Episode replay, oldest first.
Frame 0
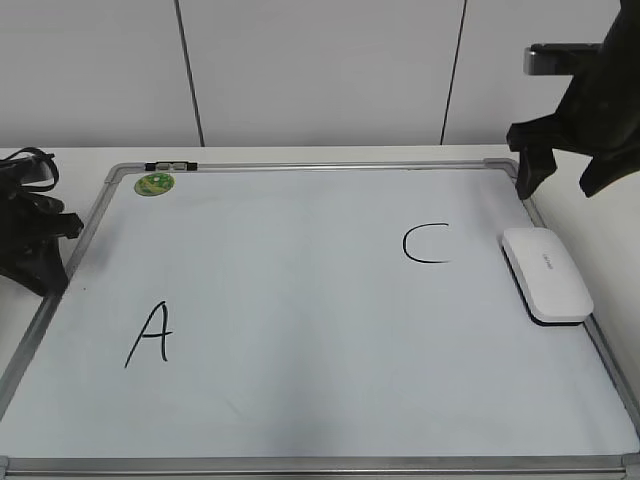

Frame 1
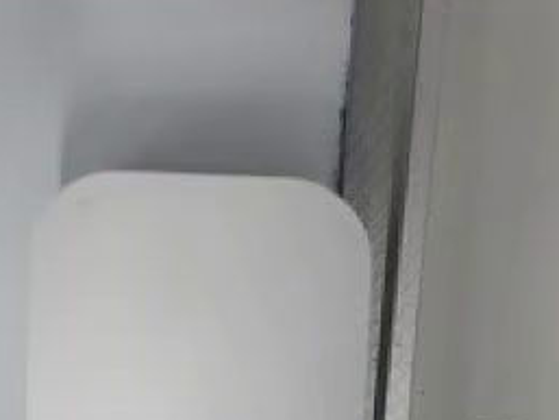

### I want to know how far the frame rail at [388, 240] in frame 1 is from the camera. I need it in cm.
23 cm

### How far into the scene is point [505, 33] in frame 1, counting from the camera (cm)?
23 cm

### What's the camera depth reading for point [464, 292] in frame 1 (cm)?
23 cm

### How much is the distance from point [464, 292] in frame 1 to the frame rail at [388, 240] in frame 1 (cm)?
2 cm

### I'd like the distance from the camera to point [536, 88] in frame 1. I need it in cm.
23 cm

